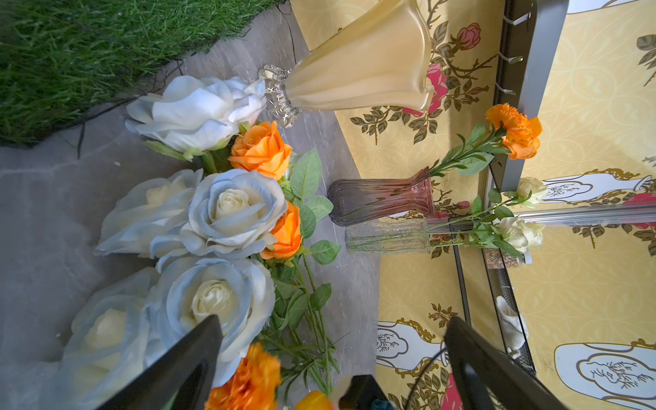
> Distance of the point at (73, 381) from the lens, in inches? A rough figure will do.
5
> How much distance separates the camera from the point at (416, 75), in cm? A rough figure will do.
25
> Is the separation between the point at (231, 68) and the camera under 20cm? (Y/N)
N
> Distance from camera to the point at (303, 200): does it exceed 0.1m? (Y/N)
Y
